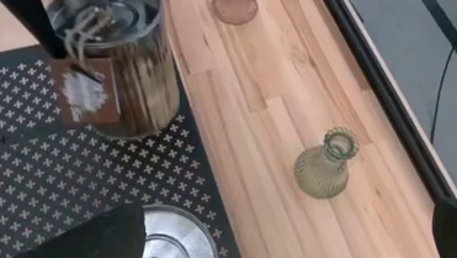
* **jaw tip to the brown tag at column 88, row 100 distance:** 20 cm
